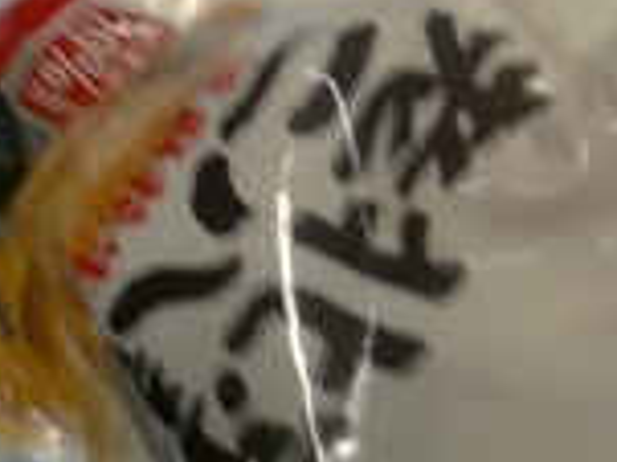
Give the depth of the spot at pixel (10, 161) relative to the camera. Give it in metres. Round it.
Roughly 0.13 metres.
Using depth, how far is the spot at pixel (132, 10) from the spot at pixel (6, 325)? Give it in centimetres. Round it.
Looks like 6 centimetres.
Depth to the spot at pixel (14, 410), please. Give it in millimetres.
Estimated at 119 millimetres.
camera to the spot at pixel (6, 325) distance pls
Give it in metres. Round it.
0.12 metres.
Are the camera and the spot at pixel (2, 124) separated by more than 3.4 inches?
yes
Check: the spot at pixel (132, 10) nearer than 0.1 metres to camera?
no
